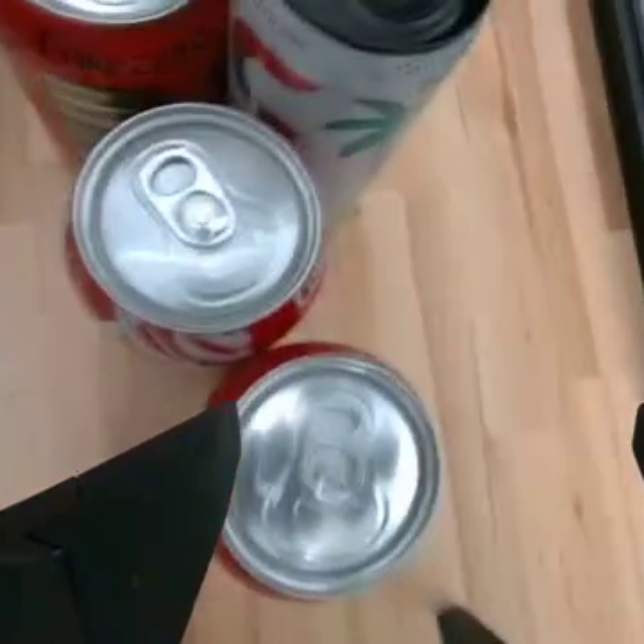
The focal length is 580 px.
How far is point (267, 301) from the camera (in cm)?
14.0
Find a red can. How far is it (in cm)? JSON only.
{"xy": [113, 56], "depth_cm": 14.4}
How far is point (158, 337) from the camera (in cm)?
13.8
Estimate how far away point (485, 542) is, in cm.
27.4
